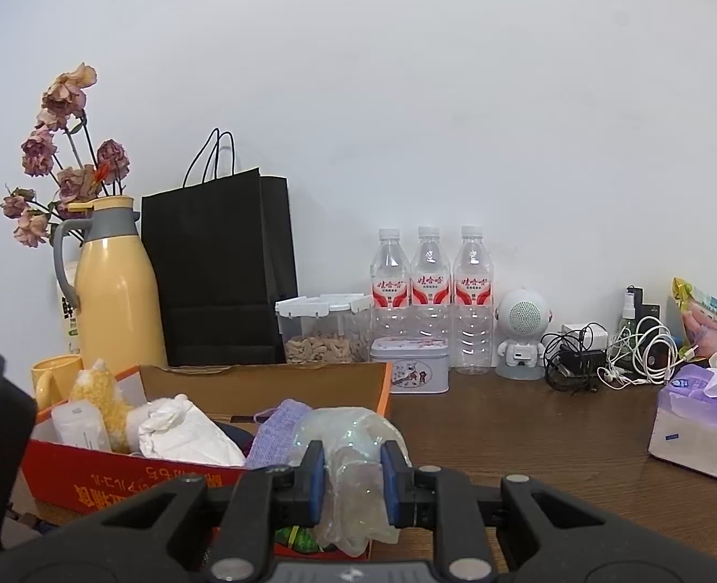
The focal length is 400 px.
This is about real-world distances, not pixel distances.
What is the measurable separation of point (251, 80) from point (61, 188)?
0.392 metres

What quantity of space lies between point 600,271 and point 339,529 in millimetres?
637

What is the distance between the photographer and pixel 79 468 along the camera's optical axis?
9.14 inches

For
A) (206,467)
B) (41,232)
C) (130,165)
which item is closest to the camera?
(206,467)

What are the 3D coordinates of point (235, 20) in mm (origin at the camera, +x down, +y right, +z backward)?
(-572, -245, -674)

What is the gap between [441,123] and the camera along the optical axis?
62.4 cm

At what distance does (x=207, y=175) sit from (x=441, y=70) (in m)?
0.462

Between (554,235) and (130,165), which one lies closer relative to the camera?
(554,235)

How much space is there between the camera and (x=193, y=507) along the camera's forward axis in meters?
0.072

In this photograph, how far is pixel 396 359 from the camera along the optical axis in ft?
1.749

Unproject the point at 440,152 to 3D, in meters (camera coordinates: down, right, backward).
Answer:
(-0.231, 0.133, -0.629)

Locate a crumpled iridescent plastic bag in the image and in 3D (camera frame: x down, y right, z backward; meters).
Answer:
(346, 451), at (0.053, -0.004, -0.128)

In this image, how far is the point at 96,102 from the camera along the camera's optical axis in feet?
2.490

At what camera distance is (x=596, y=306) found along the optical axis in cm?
59.8

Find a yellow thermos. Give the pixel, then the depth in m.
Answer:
(116, 294), 0.501 m

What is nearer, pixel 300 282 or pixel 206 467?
pixel 206 467

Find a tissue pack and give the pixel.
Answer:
[701, 424]

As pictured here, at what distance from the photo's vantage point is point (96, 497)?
0.772 ft

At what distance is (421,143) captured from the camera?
0.634 m

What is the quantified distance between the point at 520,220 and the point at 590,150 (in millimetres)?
185
